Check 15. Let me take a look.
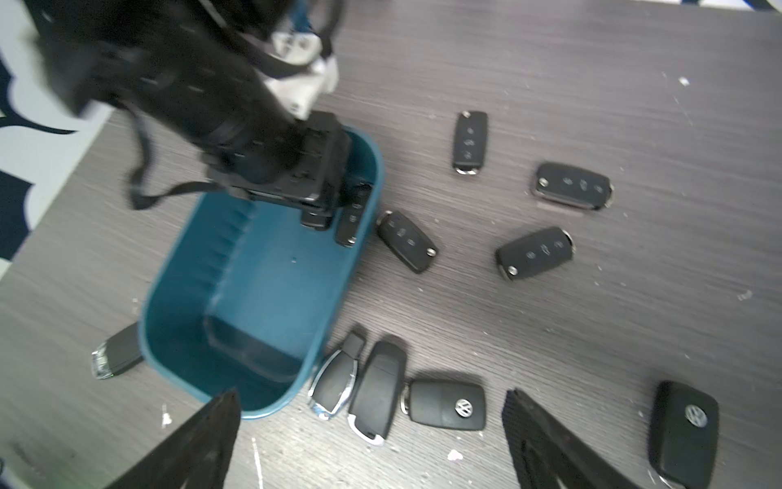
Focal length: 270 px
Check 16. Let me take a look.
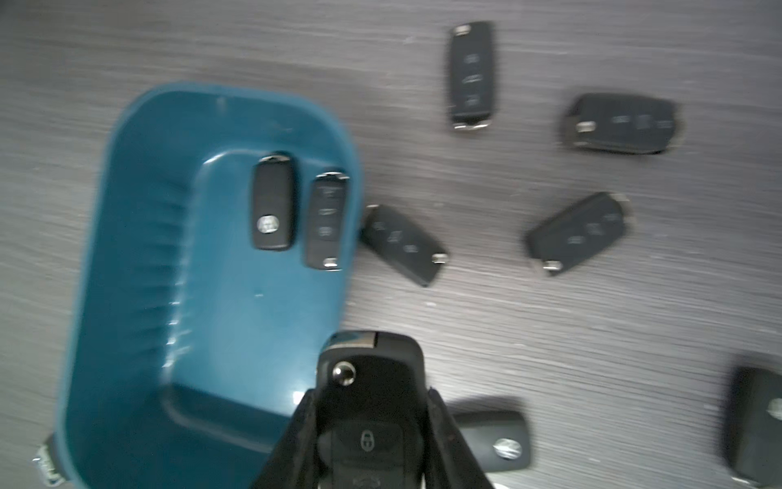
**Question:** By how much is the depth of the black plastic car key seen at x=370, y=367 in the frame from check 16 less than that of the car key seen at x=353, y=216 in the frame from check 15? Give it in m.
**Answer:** 0.206

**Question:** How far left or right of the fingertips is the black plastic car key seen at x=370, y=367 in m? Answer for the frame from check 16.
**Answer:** 0.003 to the left

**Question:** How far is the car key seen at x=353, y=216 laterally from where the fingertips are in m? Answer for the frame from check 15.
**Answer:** 0.030 to the left

